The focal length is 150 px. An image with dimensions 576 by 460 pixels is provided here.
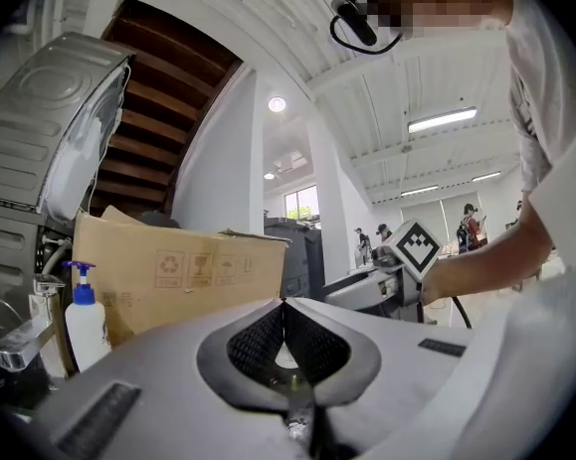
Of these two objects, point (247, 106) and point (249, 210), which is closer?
point (249, 210)

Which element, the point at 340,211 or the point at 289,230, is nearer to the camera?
the point at 289,230

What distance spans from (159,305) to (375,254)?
398 millimetres

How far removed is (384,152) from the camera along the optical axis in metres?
2.436

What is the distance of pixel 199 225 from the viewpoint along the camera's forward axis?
1.094m

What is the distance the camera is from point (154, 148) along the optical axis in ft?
3.828

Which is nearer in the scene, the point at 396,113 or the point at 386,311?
the point at 386,311

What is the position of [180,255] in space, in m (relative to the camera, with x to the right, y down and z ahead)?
(-0.203, 0.052, 0.247)

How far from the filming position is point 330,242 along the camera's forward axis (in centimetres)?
134.8

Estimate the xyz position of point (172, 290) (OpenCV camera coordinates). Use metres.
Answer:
(-0.215, 0.118, 0.230)

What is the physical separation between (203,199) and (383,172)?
397.2 cm

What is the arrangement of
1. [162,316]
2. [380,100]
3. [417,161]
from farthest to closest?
[417,161]
[380,100]
[162,316]

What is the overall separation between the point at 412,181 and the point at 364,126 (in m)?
2.882

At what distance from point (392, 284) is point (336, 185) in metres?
1.327

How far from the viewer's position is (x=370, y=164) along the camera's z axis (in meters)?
2.725

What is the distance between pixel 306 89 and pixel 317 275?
1.941 m

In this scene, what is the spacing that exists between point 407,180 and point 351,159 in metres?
2.300

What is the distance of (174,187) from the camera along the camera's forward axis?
1966 mm

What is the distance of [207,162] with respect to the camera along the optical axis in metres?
1.185

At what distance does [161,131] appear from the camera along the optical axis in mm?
1050

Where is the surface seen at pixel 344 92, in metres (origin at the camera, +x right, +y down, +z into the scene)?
(0.738, -1.719, 1.413)

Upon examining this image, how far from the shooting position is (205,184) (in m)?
1.132

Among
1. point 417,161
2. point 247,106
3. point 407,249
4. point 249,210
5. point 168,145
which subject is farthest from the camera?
point 417,161
